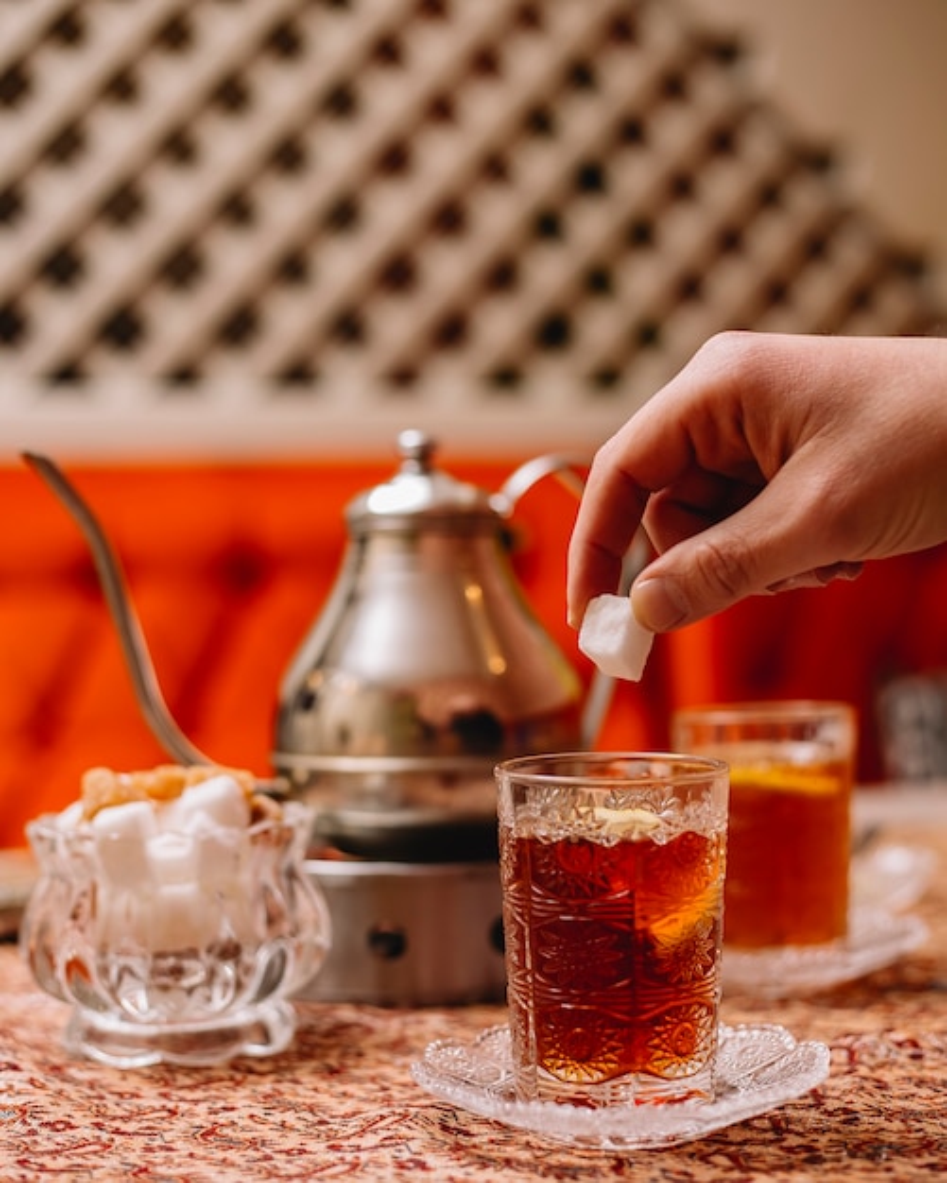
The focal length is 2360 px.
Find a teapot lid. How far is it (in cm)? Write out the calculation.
Position in the image: (420, 496)
Opposite edges: (356, 497), (490, 497)
Span in the image = 490 - 356 = 134 px
Real span ≈ 5.1 cm
Distance from the camera = focal length × real span / span in the image = 2360 × 5.1 / 134 = 89.8 cm
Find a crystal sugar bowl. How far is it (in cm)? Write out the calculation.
Position in the image: (176, 928)
Opposite edges: (21, 928), (327, 932)
Span in the image = √((327 - 21)² + (932 - 928)²) = 306 px
Real span ≈ 9.8 cm
Distance from the camera = focal length × real span / span in the image = 2360 × 9.8 / 306 = 75.6 cm
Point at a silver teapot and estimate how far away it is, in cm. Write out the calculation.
Position in the image: (399, 664)
Opposite edges: (31, 465), (598, 715)
Span in the image = √((598 - 31)² + (715 - 465)²) = 620 px
Real span ≈ 22.9 cm
Distance from the camera = focal length × real span / span in the image = 2360 × 22.9 / 620 = 87.2 cm
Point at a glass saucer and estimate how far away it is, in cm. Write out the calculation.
Position in the image: (628, 1127)
Opposite edges: (431, 1093), (825, 1078)
Span in the image = √((825 - 431)² + (1093 - 1078)²) = 394 px
Real span ≈ 11.0 cm
Distance from the camera = focal length × real span / span in the image = 2360 × 11.0 / 394 = 65.9 cm
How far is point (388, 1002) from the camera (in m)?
0.839
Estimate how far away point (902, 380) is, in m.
0.677
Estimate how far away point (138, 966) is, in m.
0.745
